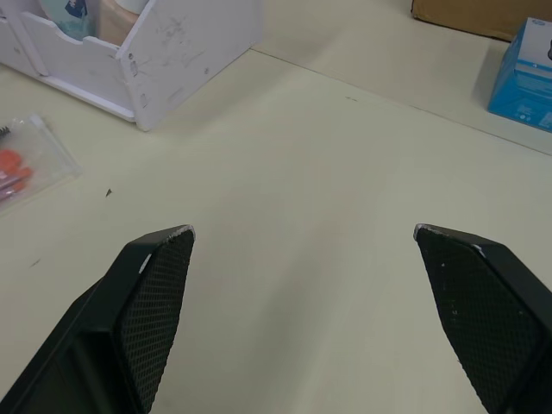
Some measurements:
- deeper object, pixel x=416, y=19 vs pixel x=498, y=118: pixel x=416, y=19
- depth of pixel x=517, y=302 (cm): 6.2
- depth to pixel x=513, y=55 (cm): 31.2
